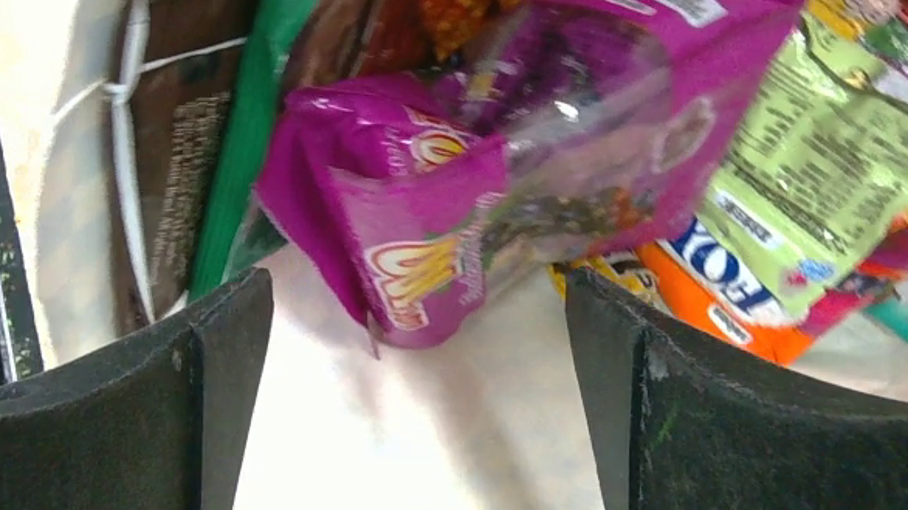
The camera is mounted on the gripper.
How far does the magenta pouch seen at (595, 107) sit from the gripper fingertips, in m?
0.073 m.
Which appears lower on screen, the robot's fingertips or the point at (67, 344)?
The point at (67, 344).
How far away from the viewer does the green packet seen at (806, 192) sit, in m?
0.227 m.
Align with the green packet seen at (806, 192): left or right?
Right.
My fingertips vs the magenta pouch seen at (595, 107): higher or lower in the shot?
Lower.
